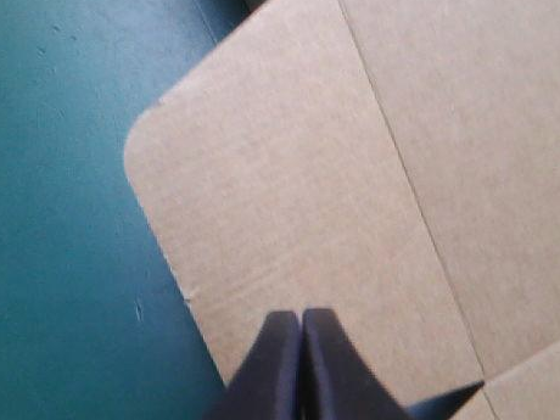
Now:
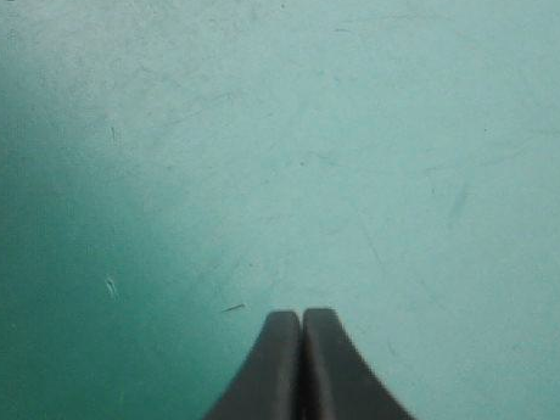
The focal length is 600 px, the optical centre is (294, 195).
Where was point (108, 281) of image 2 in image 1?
[138, 303]
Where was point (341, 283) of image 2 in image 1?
hidden
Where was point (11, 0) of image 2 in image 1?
out of view
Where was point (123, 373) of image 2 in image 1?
[134, 389]
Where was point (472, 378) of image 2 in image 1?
out of view
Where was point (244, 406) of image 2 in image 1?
on the gripper
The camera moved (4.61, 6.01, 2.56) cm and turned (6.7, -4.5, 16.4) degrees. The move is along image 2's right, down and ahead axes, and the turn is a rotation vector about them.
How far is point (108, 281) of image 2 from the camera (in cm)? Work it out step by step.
Same point in image 1: (138, 303)
Lens distortion: small
Corrected for the turn = (138, 303) rotated by (-6.7, 4.5, -16.4) degrees = (230, 408)
Disparity in y = 408 − 281 = 127 px
Pixels from centre = 408 − 195 = 213 px
Depth = (focal length × move down − pixels from centre × move ahead) / disparity = (600 × 6.01 − 213 × 2.56) / 127 = (3606 − 545.28) / 127 = 3060.72 / 127 = 24.1 cm
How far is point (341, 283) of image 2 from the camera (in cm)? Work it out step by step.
Same point in image 1: hidden, so can't triangulate
Estimated depth ≈ 23.3 cm
